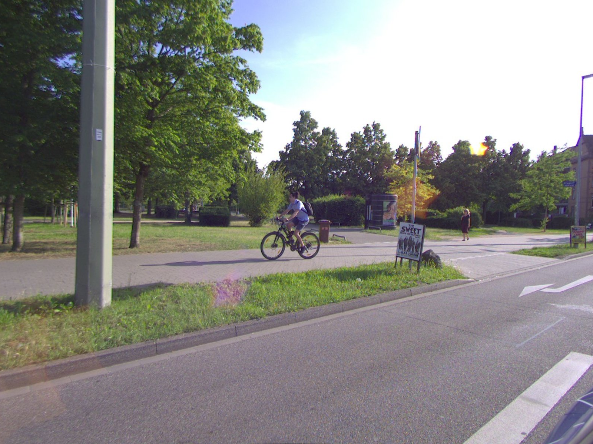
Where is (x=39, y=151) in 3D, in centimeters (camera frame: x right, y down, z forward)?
(-645, -171, 916)

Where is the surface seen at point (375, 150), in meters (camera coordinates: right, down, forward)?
(10.43, -9.13, 48.76)

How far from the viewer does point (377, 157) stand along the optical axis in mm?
48735

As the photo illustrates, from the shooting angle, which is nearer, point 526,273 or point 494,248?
point 526,273

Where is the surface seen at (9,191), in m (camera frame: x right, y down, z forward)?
(-6.63, -0.69, 8.44)

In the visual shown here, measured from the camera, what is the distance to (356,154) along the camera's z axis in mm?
51646

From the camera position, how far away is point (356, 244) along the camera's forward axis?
1463 cm

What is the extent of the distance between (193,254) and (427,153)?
1971 inches

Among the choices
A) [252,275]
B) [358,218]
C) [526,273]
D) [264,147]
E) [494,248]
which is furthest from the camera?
[358,218]

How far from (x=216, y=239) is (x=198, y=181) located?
7.51 ft

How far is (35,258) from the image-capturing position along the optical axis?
27.6ft

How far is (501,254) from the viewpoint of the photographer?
14204 mm

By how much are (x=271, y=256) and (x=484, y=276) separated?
552 cm

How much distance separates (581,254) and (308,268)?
13.6 meters

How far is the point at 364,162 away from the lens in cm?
5557

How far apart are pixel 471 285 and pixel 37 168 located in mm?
10628

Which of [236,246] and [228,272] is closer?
[228,272]

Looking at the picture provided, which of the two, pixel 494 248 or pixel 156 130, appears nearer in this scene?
pixel 156 130

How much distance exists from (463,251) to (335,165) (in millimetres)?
35188

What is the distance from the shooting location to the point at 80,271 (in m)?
4.84

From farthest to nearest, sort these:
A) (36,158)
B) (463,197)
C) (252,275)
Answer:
(463,197) → (36,158) → (252,275)

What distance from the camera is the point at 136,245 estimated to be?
11213 millimetres

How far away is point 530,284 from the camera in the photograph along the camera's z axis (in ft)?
28.1
